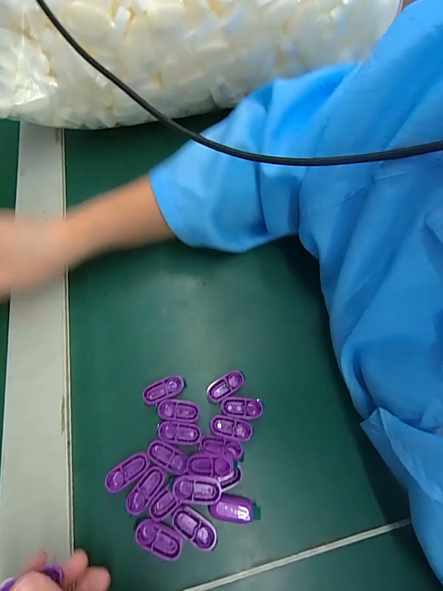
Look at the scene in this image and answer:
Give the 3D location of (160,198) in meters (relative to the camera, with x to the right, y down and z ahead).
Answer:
(-0.055, -0.088, 0.282)

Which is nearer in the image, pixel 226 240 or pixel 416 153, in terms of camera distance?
pixel 416 153

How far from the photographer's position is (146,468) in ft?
0.80

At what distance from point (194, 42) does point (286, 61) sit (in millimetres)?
100

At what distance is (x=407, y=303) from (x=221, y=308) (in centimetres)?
15.8

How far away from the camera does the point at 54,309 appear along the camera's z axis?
0.28 metres

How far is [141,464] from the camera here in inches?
9.59

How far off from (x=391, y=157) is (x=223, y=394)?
213mm

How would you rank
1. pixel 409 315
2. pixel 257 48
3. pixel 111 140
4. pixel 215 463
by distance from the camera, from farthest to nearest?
pixel 111 140
pixel 257 48
pixel 215 463
pixel 409 315

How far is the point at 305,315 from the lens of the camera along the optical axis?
0.31m

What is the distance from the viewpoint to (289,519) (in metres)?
0.25

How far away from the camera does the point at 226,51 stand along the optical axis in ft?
0.99

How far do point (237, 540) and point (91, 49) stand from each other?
428mm

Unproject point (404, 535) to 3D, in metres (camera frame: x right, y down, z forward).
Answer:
(0.137, 0.180, 0.246)

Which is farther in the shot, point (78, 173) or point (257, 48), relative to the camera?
point (78, 173)

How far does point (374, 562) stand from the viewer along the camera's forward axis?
0.24m

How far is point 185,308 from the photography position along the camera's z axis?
30.9 cm

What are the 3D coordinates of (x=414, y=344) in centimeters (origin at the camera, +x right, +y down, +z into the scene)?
(13.0, 3.3, 21.7)

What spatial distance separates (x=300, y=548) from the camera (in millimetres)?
238

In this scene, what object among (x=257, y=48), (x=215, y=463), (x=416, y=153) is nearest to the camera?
(x=416, y=153)

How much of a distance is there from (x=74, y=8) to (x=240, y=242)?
0.808 ft

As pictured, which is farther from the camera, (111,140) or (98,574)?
(111,140)

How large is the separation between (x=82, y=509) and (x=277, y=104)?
35.3 centimetres
